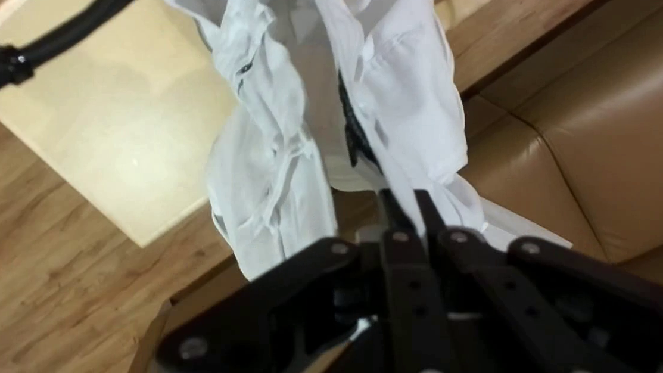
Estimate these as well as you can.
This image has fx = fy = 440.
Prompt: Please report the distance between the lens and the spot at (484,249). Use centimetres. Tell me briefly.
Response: The spot at (484,249) sits 12.3 centimetres from the camera.

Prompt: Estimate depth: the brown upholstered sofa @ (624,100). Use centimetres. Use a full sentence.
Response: The brown upholstered sofa @ (624,100) lies at roughly 85.5 centimetres from the camera.

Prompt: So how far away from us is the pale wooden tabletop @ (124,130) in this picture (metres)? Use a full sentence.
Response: Along the camera's viewing axis, the pale wooden tabletop @ (124,130) is 0.796 metres out.

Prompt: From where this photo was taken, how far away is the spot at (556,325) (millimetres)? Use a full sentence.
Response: The estimated depth of the spot at (556,325) from the camera is 85 millimetres.

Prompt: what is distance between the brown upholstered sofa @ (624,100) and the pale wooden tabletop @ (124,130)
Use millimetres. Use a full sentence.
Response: Taking depth into account, the brown upholstered sofa @ (624,100) and the pale wooden tabletop @ (124,130) are 956 millimetres apart.

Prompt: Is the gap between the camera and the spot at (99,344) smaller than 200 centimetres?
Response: yep

